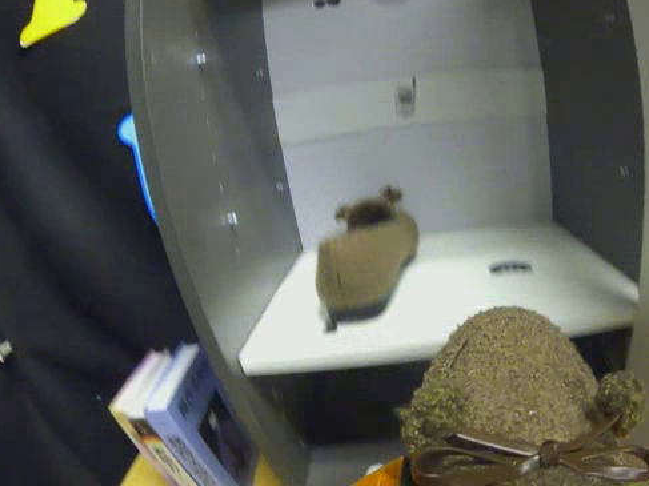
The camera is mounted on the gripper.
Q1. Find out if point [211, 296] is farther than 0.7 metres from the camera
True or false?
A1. false

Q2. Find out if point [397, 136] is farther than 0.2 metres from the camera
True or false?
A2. true

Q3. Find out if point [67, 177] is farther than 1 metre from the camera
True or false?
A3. false

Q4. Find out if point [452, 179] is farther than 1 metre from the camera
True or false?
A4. false

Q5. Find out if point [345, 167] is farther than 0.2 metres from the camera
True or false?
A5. true

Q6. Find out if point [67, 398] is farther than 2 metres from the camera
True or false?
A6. false

